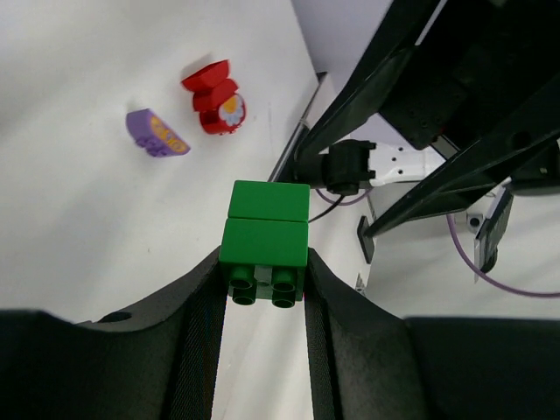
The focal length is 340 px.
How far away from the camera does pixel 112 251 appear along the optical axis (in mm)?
325

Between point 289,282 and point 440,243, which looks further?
point 440,243

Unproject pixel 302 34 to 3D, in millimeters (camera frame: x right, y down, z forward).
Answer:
(49, -374, 716)

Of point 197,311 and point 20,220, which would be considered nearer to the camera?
point 197,311

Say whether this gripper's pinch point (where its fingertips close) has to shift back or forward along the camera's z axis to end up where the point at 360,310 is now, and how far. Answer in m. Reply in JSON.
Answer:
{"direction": "back", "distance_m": 0.068}

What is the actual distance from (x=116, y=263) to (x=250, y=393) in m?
0.330

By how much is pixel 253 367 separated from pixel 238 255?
0.476 meters

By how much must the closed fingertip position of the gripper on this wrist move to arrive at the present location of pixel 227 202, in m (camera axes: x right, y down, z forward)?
(-0.066, -0.031, 0.327)

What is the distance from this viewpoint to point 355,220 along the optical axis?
97.4cm

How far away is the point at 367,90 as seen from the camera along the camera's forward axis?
182 millimetres

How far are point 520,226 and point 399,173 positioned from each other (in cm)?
77.0

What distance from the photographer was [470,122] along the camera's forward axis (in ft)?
0.628

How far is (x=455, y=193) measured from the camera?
0.644 feet

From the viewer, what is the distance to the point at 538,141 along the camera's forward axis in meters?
0.145

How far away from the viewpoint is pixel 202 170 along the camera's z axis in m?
0.433

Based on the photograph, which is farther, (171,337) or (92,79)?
(92,79)

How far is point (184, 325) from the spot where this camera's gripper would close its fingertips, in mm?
73

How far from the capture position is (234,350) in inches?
18.97

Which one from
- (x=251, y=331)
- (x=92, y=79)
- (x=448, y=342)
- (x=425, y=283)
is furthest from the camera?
(x=425, y=283)

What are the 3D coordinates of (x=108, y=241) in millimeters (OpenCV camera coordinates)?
(-161, 27, 321)

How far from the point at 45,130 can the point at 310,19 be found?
1.919 feet

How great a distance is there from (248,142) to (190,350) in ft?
1.510

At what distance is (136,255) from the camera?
0.349 meters

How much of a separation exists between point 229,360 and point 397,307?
1.308 m

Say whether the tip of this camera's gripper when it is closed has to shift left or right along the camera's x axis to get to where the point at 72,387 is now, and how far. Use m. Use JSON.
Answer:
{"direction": "left", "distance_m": 0.020}

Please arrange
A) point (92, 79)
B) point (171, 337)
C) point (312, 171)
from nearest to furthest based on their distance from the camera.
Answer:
point (171, 337) → point (92, 79) → point (312, 171)

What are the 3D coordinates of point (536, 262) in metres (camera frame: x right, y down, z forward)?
(0.864, 0.170, 1.134)
